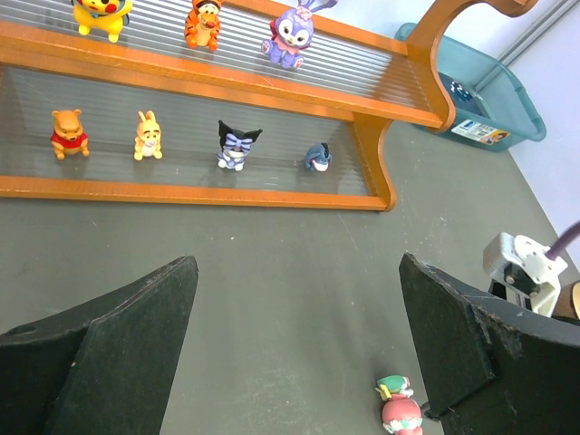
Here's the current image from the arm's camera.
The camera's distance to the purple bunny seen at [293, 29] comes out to 0.322 meters.
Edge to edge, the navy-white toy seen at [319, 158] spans 0.036 meters.
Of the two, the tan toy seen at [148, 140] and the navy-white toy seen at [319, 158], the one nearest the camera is the tan toy.
